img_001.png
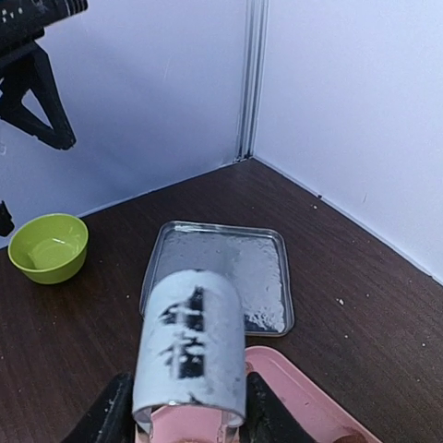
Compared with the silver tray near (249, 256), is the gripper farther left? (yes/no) Yes.
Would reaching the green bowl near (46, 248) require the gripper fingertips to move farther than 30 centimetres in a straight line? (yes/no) Yes.
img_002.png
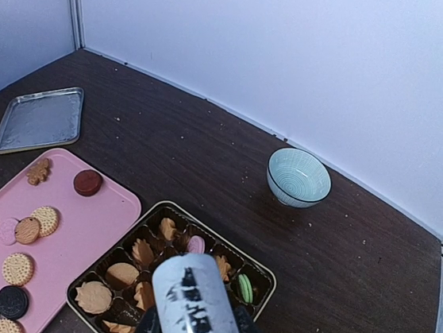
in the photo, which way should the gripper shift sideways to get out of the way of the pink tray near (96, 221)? Right.
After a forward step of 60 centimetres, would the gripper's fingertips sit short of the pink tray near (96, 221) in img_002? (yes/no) No.
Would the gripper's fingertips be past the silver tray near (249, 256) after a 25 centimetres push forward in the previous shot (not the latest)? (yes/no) No.
